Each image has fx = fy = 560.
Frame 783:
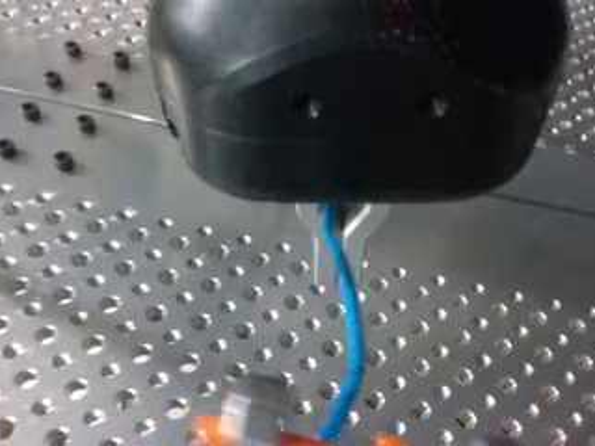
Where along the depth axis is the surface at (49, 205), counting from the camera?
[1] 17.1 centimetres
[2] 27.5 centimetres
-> 2
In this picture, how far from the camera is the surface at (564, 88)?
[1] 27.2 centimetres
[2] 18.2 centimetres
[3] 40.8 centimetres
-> 3
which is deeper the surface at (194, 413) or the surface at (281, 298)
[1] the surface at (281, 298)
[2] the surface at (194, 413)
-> 1
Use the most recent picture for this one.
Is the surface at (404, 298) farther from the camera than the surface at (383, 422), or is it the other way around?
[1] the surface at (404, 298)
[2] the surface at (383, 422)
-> 1
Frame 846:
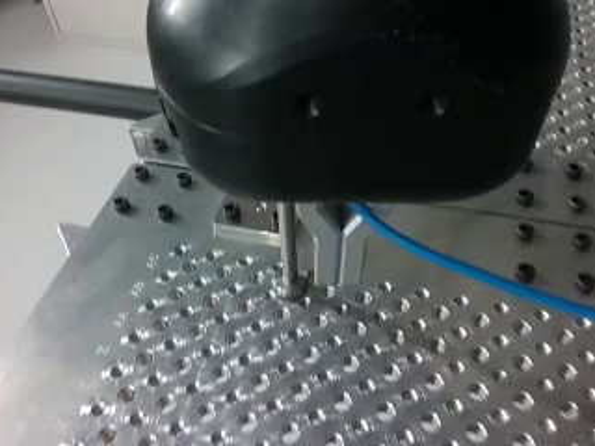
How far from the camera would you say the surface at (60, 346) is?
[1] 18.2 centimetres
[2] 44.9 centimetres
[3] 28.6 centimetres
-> 3
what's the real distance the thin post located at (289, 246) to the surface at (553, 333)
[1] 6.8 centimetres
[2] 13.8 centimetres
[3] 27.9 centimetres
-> 2
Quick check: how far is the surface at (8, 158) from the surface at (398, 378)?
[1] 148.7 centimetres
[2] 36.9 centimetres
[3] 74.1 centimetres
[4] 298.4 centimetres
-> 1
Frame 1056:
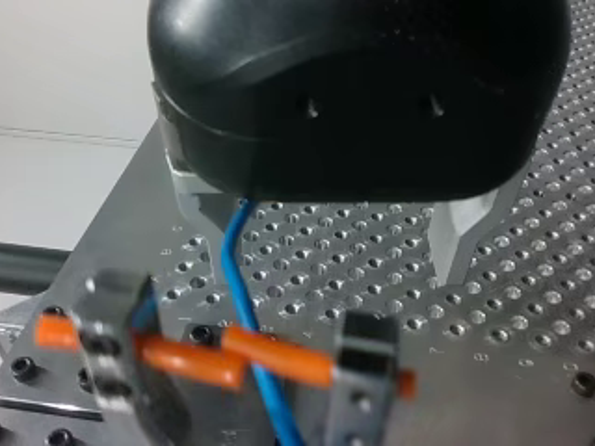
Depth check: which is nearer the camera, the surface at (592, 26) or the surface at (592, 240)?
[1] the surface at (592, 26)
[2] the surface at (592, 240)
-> 2
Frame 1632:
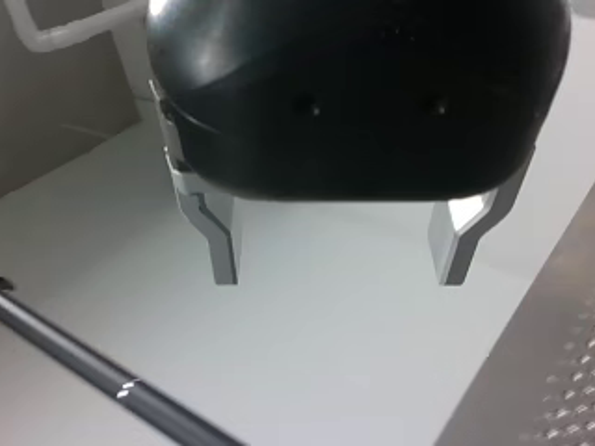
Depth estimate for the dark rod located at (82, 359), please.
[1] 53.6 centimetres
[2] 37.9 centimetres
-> 1
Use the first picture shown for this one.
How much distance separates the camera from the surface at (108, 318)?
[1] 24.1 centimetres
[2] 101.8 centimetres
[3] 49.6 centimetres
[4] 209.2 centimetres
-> 1
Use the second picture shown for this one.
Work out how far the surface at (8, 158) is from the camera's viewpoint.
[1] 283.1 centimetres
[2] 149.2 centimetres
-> 2
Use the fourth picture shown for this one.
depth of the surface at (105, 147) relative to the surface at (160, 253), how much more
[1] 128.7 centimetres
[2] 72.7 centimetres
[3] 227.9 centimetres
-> 2
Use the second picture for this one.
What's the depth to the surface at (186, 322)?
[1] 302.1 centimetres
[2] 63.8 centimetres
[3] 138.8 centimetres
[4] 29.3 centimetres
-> 4
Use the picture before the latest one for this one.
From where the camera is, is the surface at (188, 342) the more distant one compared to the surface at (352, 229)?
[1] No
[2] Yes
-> 1
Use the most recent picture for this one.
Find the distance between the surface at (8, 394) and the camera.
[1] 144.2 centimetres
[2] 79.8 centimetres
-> 1
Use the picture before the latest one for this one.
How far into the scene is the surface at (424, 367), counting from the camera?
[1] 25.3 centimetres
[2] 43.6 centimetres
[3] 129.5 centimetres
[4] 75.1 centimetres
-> 1
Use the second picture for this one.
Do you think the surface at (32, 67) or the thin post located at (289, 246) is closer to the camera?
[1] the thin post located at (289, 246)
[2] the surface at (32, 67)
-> 1
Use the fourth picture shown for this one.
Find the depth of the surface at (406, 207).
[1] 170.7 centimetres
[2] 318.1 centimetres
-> 1
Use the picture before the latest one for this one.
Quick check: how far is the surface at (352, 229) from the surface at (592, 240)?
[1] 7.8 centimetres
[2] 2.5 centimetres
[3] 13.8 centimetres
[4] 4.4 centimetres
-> 3
